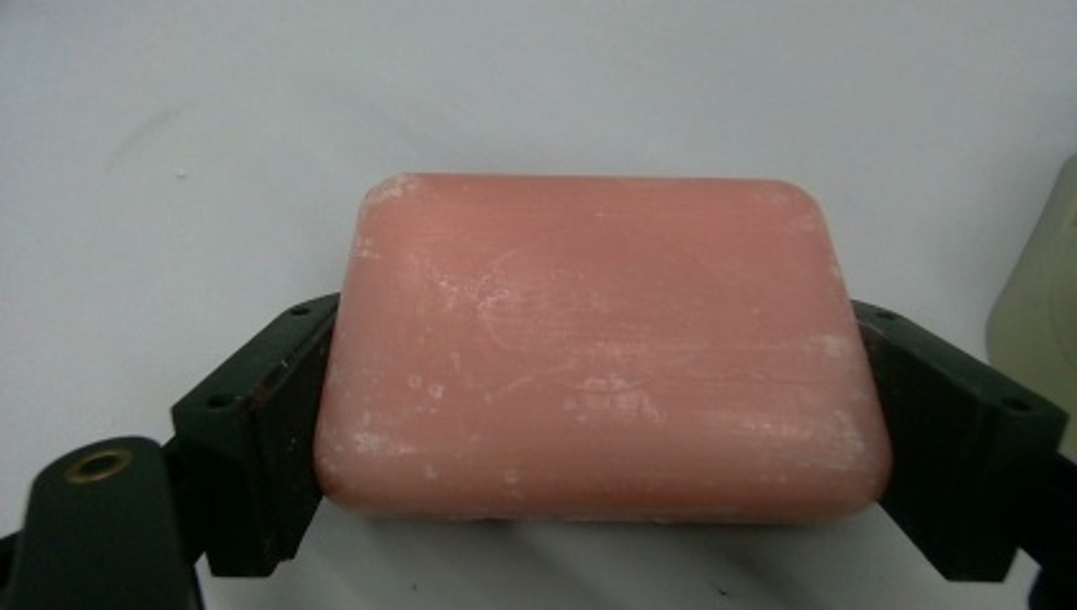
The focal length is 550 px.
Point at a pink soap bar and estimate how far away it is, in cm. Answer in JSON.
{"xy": [600, 362], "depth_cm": 6.9}
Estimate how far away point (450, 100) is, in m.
0.136
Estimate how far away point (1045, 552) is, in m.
0.061
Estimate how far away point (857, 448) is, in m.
0.065
